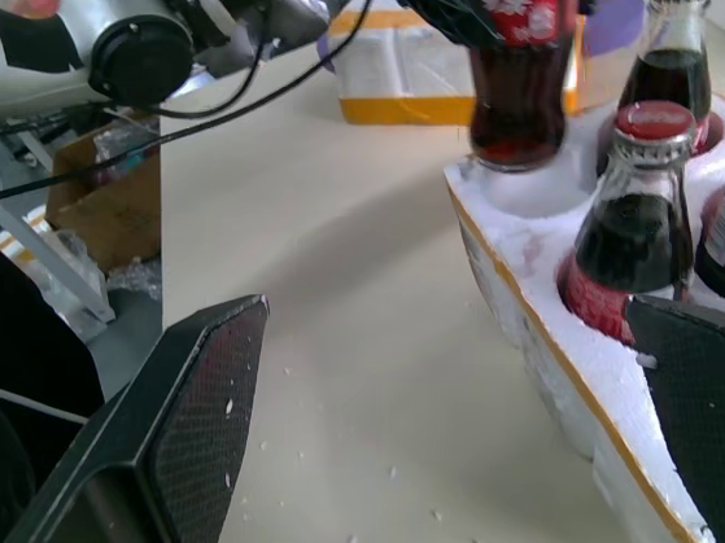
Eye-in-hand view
Between the point at (663, 305) and the point at (647, 487), the one lying at greater depth is the point at (647, 487).
Between the point at (12, 71) and the point at (646, 288), the one lying at greater depth is the point at (12, 71).
Between the point at (164, 202) and the point at (183, 358), the one lying at greater depth is the point at (164, 202).
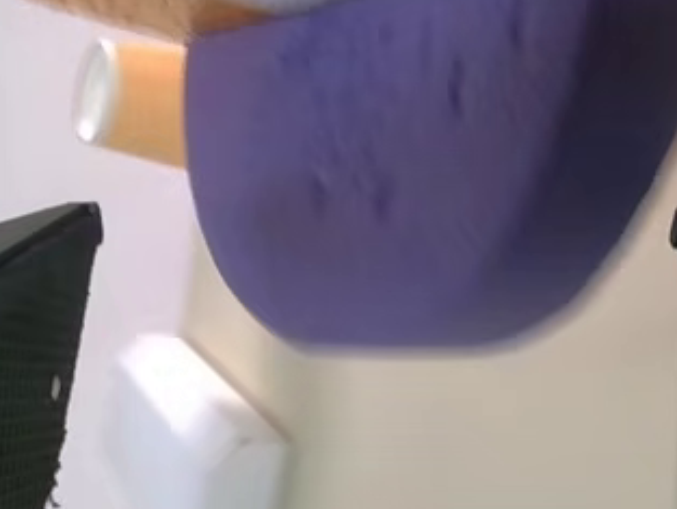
Between the point at (611, 42) and the point at (334, 209), the one lying at greater depth is the point at (334, 209).
Between the point at (522, 141) and the point at (290, 473), the one lying at greater depth is the point at (290, 473).
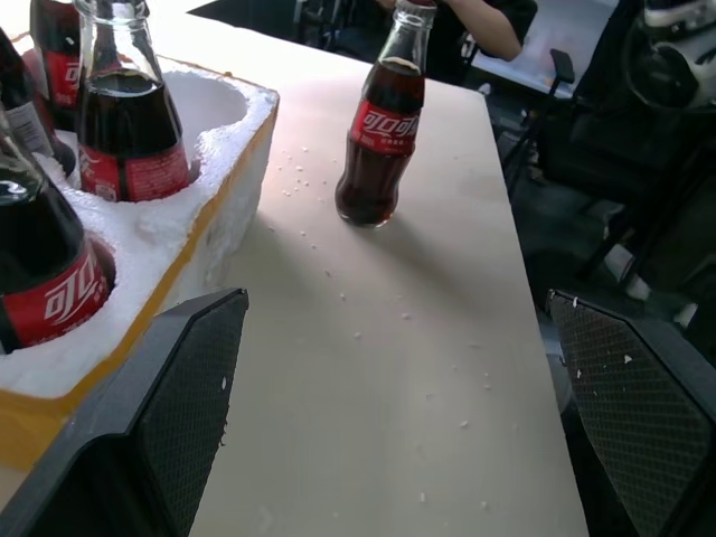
Between the point at (373, 190) and the point at (71, 401), the one lying at greater depth is the point at (373, 190).
Between the point at (427, 355) and the point at (506, 313), the one lying at greater depth is the point at (506, 313).
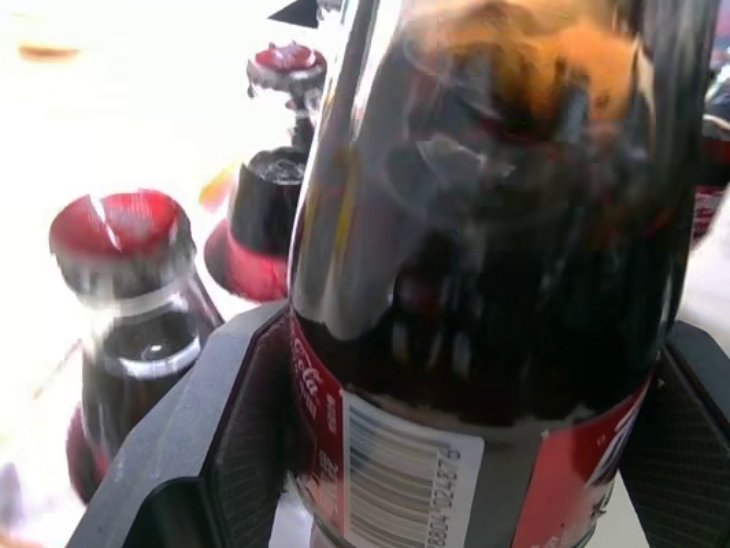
Between the point at (417, 536) and the point at (267, 104), the one lying at greater depth is the point at (267, 104).
